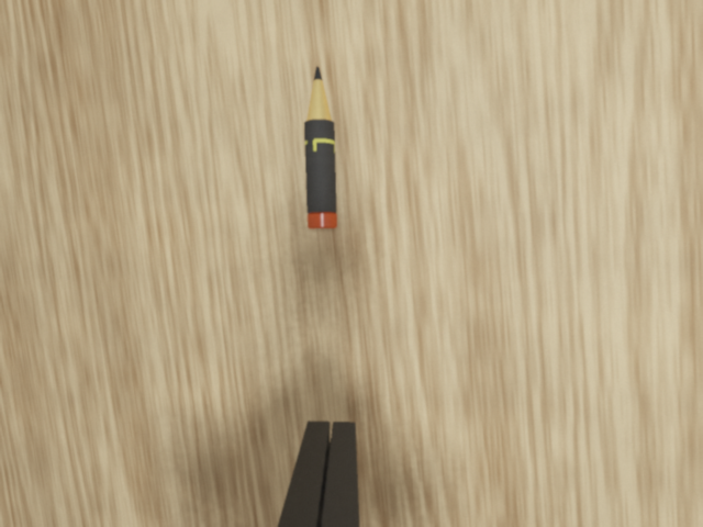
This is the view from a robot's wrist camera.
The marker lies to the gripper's left.
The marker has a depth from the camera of 21.8 cm.
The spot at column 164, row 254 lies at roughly 26.7 cm from the camera.
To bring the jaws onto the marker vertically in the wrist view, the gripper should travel 9.1 cm up.
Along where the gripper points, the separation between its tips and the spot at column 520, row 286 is 10.7 cm.
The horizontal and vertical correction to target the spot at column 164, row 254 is 13.2 cm left and 2.6 cm up.
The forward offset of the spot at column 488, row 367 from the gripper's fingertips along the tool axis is 10.1 cm.
